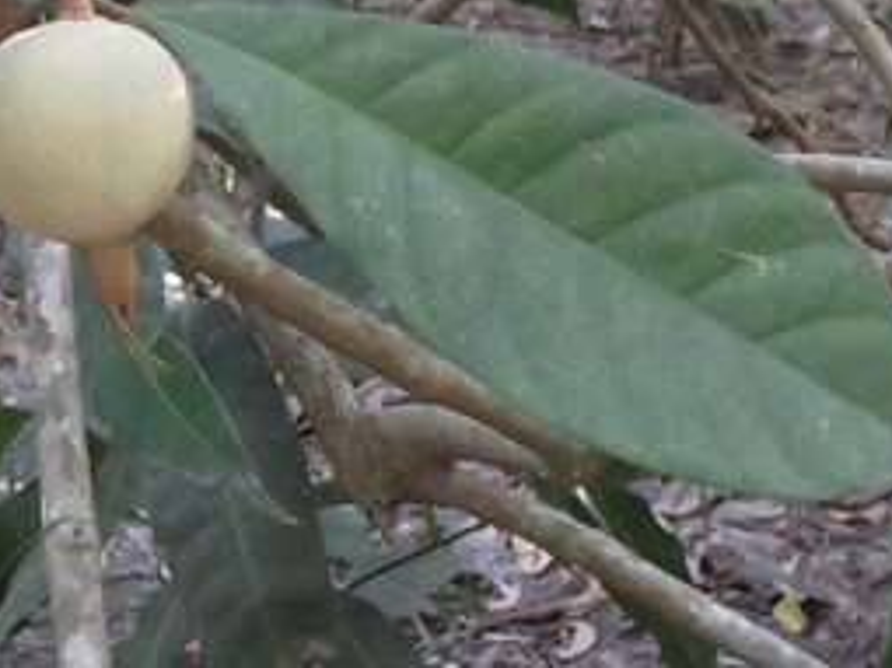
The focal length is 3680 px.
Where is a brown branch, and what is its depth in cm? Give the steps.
Location: (348, 327)
Edge pixels: (155, 218), (589, 470)
Span in pixels = sqrt((589 - 155)^2 + (470 - 218)^2) = 502 px
Physical span ≈ 10.4 cm
Distance from the camera = focal length * physical span / span in pixels = 3680 * 10.4 / 502 = 76.2 cm
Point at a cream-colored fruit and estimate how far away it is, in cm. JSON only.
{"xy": [78, 131], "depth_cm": 54.8}
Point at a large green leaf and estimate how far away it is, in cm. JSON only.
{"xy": [582, 246], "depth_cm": 56.9}
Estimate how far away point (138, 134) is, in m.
0.551
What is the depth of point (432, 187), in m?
0.573
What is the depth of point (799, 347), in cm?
55.7
